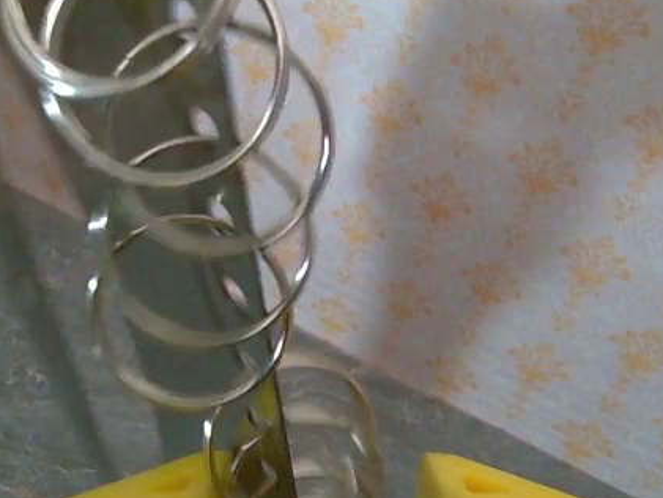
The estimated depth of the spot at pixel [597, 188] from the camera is 50.1 cm.
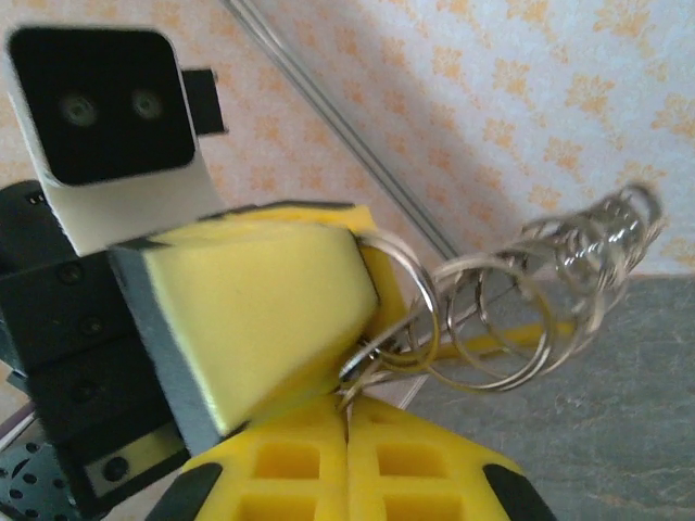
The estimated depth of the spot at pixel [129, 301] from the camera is 9.8 cm.
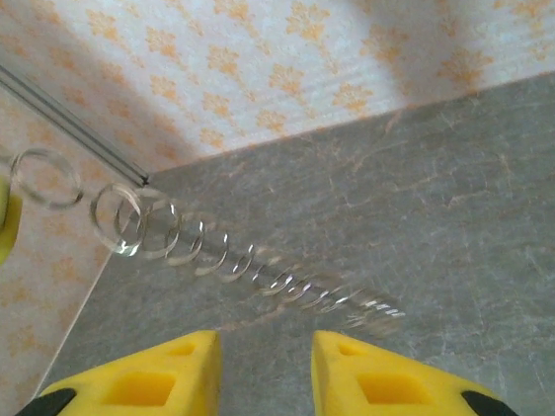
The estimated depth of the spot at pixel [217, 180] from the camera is 68.1 cm.
